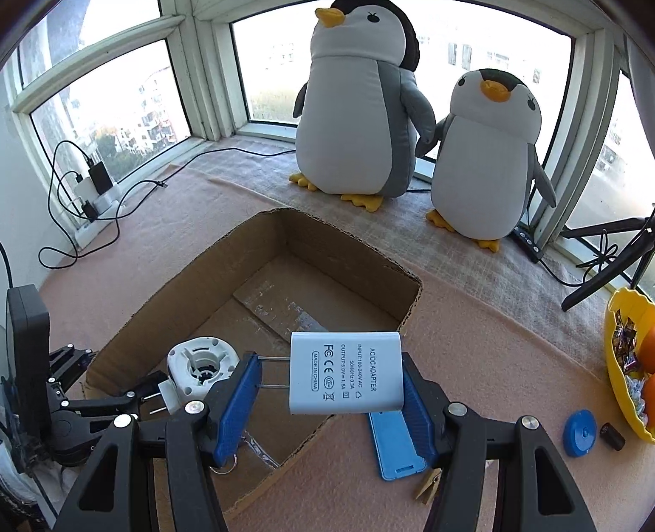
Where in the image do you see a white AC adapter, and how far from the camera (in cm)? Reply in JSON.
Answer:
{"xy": [345, 372], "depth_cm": 9.7}

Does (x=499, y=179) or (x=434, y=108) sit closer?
(x=499, y=179)

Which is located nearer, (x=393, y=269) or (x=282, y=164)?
(x=393, y=269)

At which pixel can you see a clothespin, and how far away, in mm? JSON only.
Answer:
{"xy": [428, 488], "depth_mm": 129}

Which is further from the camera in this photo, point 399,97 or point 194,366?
point 399,97

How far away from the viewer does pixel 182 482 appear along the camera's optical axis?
0.126 feet

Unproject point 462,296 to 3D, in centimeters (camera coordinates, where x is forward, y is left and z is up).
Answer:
(24.4, -13.9, -2.9)

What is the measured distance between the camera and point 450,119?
0.238 meters

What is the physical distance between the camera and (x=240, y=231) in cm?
23.8

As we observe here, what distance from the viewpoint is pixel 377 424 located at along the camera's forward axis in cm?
17.0

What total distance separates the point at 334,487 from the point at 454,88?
0.389 meters

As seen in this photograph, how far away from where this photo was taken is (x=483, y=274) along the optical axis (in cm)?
26.4

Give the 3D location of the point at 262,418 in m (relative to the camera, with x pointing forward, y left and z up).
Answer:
(0.176, 0.052, -0.119)

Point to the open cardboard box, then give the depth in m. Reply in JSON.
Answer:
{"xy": [354, 249], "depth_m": 0.218}

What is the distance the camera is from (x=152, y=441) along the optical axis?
54 millimetres

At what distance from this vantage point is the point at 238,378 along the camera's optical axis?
8.9 centimetres

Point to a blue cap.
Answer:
(581, 431)

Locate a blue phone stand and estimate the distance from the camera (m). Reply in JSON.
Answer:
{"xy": [399, 444], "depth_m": 0.158}

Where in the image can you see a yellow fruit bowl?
[622, 325]

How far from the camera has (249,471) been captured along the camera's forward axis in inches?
5.81

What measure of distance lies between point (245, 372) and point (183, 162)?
59.1cm

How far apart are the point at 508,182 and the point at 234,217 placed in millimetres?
346

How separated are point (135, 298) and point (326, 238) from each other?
0.828 ft
